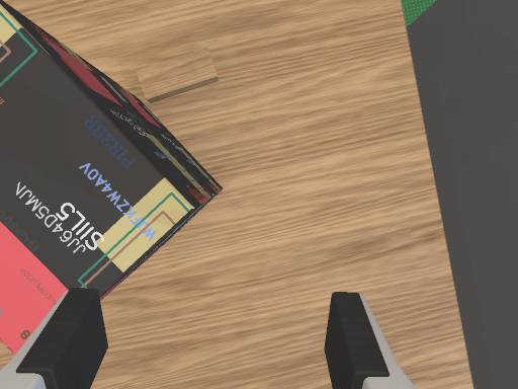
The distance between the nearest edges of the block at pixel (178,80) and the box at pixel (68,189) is 0.5 cm.
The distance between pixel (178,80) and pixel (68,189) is 23.6 cm.
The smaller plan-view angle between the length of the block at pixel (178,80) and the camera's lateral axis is 18°.
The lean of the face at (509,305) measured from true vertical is 0°.
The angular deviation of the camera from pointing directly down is 4°.
